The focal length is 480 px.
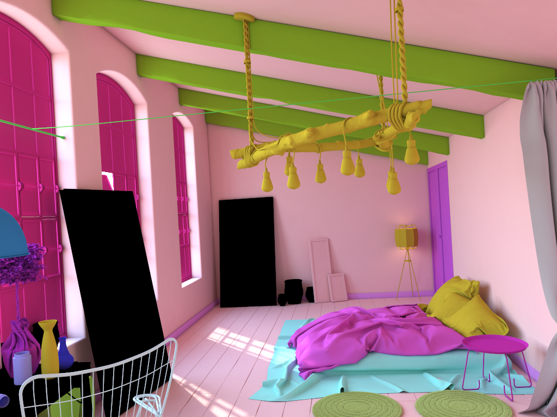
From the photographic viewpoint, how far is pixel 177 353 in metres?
6.61

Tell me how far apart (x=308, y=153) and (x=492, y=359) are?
229 inches

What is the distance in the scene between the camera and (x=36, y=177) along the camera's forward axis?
4534mm

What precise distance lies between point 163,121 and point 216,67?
1557mm

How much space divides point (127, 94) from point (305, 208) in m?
4.52

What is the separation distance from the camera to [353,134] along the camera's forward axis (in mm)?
8044

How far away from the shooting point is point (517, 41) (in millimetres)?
3704

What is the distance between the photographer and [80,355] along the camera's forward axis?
4.73m

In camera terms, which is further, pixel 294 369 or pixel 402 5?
pixel 294 369

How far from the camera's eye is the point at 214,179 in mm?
10219

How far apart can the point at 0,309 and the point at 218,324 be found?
4584mm

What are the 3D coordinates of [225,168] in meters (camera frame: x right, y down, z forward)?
(-1.12, -0.96, 10.19)

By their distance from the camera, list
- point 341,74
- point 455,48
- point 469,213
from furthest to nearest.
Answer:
point 469,213 > point 341,74 > point 455,48

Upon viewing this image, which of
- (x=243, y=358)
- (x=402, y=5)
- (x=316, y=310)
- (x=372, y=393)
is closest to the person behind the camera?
(x=402, y=5)

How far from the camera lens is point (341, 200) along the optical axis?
9.93m

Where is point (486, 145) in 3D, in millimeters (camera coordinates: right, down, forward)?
(2599, -857, 6042)

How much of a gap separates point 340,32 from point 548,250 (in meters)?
2.53

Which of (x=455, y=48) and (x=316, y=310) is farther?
(x=316, y=310)

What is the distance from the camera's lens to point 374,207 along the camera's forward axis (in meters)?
9.86

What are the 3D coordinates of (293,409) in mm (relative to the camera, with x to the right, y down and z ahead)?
(140, 1833, 4511)

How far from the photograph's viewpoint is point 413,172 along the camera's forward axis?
385 inches

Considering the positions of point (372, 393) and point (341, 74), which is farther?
point (341, 74)

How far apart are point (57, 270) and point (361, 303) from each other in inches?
240
